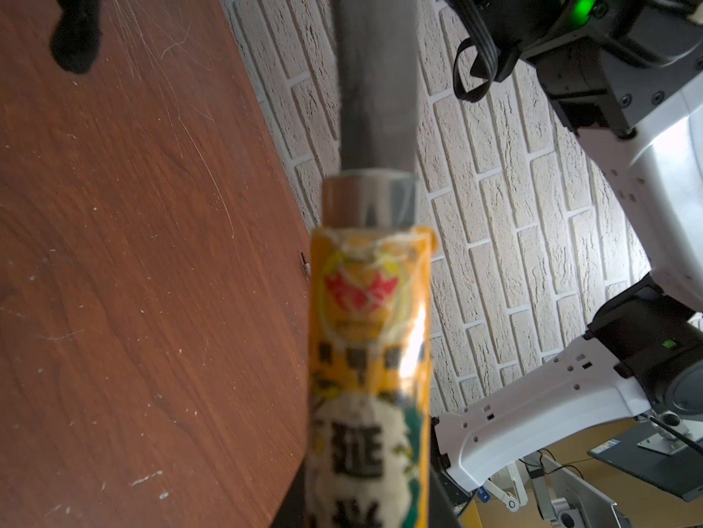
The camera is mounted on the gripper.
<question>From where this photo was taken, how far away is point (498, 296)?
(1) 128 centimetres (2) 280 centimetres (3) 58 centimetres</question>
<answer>3</answer>
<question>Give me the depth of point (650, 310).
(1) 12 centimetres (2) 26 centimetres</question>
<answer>2</answer>
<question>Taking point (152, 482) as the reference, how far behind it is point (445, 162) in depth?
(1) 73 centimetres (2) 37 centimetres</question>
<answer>2</answer>
